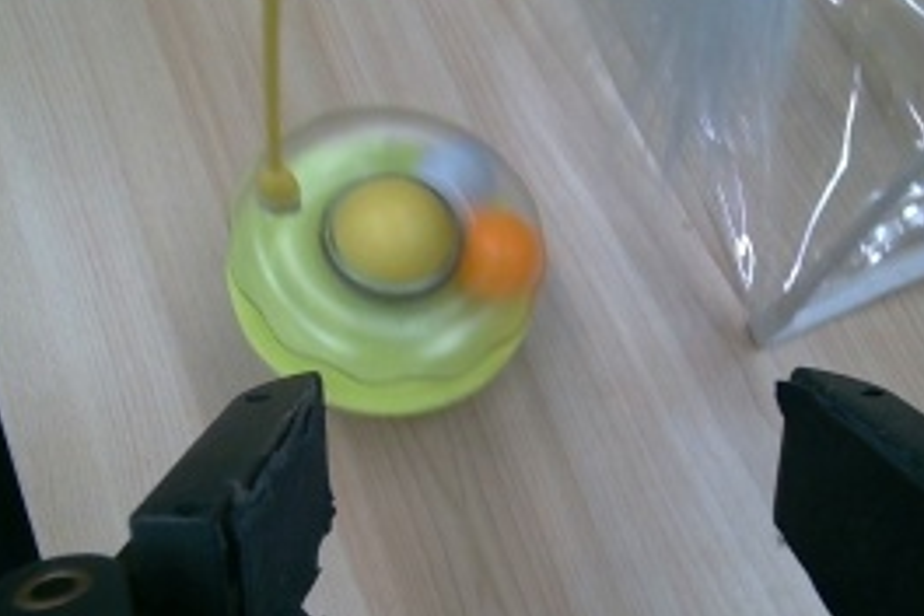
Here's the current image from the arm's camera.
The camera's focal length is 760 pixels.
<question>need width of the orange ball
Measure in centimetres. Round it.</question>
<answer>2 centimeters</answer>
